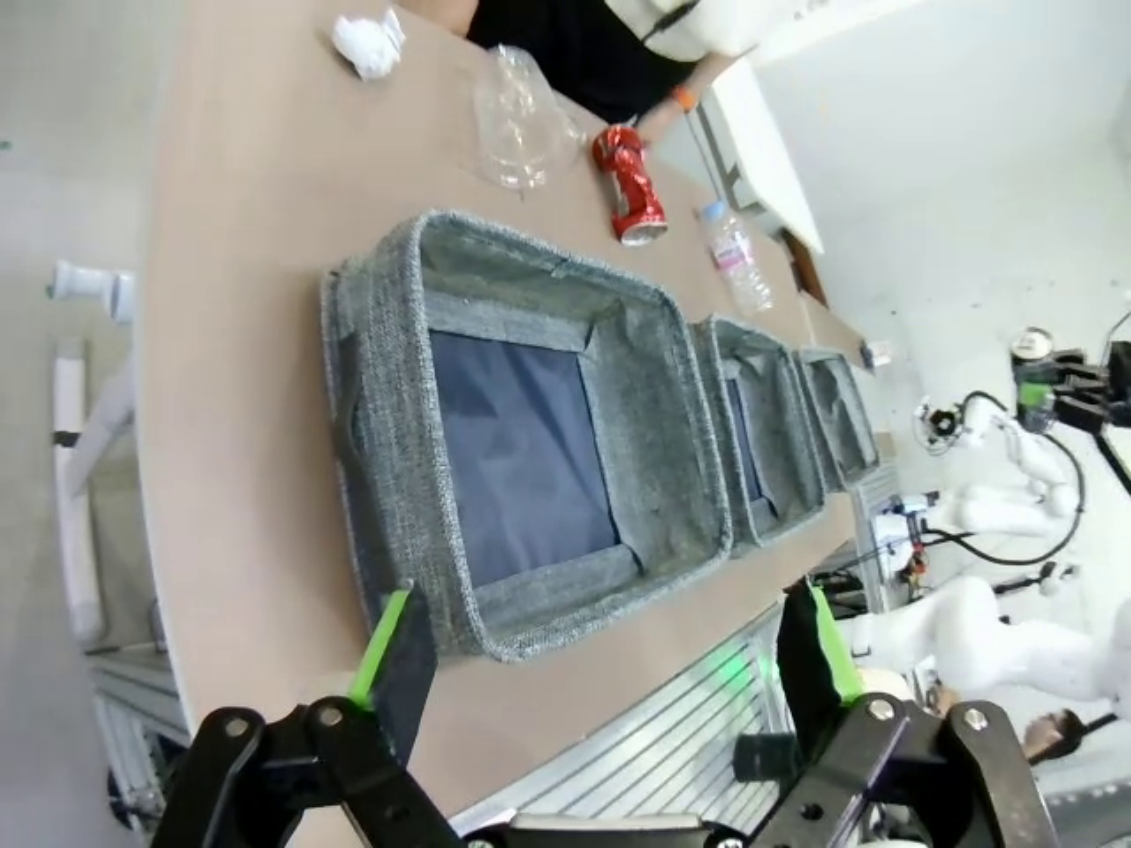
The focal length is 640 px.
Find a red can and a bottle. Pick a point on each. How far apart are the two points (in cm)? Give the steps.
Red can: pixel (619, 149), depth ≈ 63.2 cm
Bottle: pixel (725, 230), depth ≈ 86.1 cm
Difference across the image ≈ 16.9 cm
Depth difference = 86.1 − 63.2 = 22.9 cm
Straight-line distance = √(difference across the image² + depth difference²) = √(16.9² + 22.9²) = 28.5 cm
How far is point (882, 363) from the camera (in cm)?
305.1
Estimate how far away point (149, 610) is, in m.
0.838
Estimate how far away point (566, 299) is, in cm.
46.6
